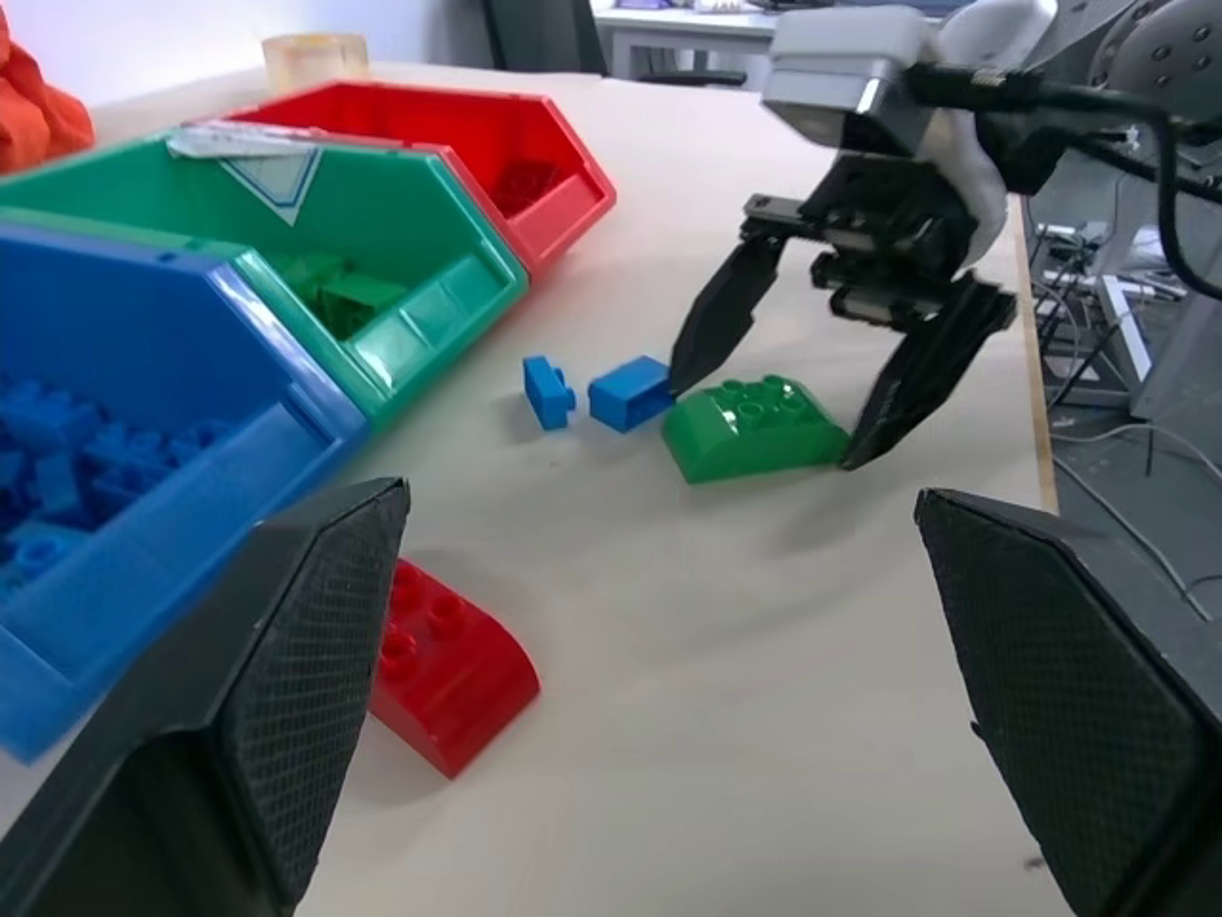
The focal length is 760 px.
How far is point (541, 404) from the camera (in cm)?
26.5
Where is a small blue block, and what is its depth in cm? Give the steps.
Location: (631, 396)
Edges: (591, 415), (667, 377)
Size in the image = sqrt((667 - 591)^2 + (415 - 377)^2) = 85 px
Actual size ≈ 3.0 cm
Distance from the camera = focal length * actual size / size in the image = 760 * 3.0 / 85 = 26.8 cm
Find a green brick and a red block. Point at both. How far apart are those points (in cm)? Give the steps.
Green brick: pixel (736, 428), depth ≈ 23.6 cm
Red block: pixel (451, 682), depth ≈ 16.2 cm
Gap in the image plane ≈ 9.4 cm
Depth gap = 23.6 - 16.2 = 7.4 cm
Straight-line distance = sqrt(gap in the image plane^2 + depth gap^2) = sqrt(9.4^2 + 7.4^2) = 12.0 cm
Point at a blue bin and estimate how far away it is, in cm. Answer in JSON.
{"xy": [167, 415], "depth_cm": 23.0}
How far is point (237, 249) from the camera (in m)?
0.205
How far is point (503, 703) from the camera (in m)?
0.167
